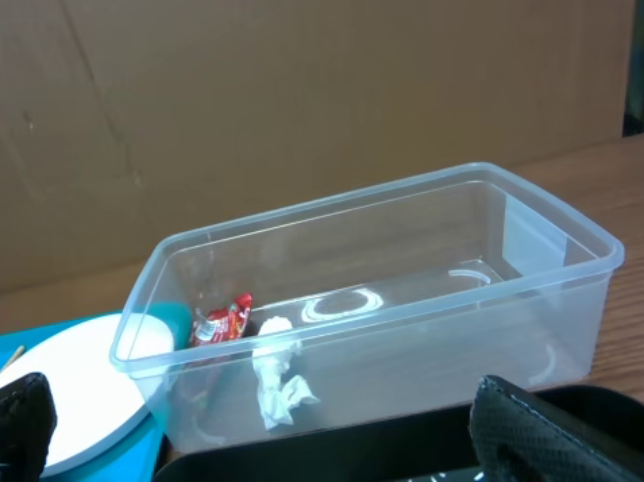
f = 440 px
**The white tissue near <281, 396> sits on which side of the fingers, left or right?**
Confirmed: right.

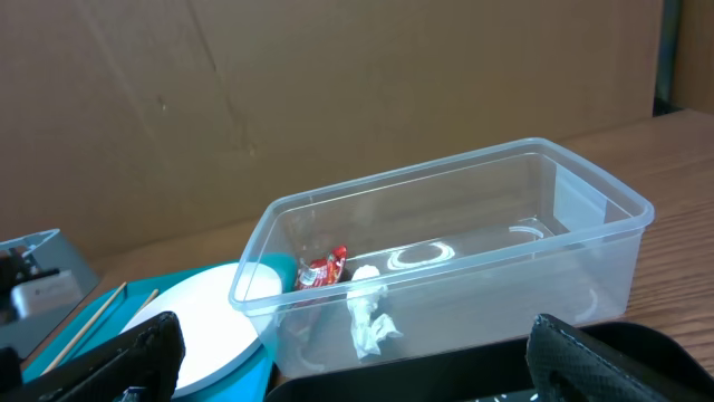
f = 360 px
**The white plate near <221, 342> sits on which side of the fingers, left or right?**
Confirmed: left.

